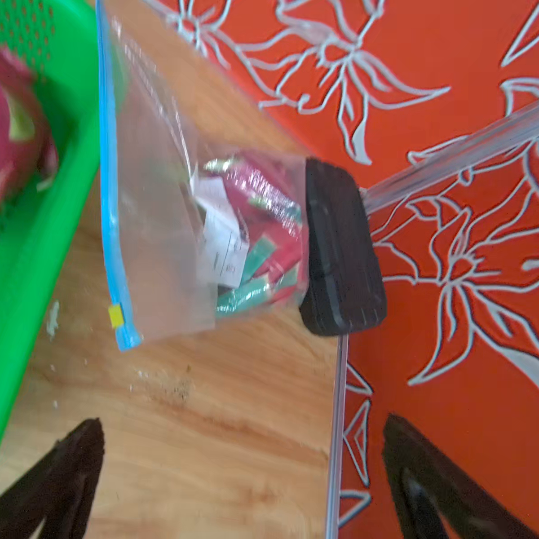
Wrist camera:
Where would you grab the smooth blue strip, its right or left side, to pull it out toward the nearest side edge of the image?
left
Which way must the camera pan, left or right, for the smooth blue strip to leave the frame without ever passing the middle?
right
